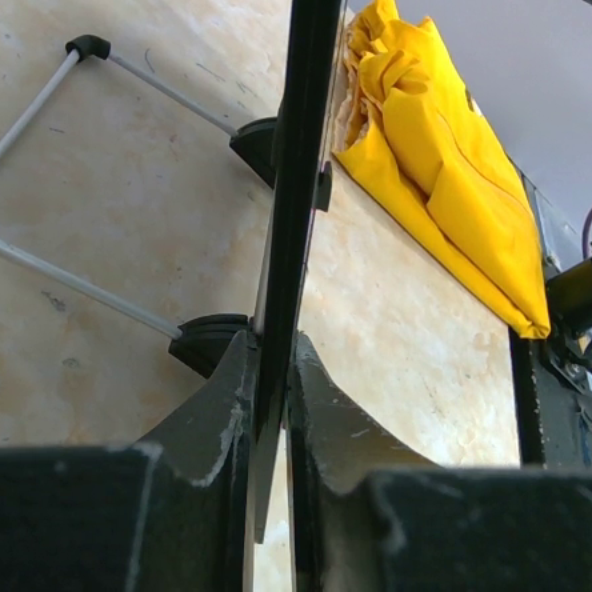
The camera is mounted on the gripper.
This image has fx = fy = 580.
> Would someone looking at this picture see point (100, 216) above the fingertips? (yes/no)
Yes
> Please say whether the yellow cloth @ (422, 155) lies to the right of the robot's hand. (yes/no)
Yes
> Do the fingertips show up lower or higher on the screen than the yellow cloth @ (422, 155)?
Lower
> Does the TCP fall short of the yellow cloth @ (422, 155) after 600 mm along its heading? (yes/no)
No
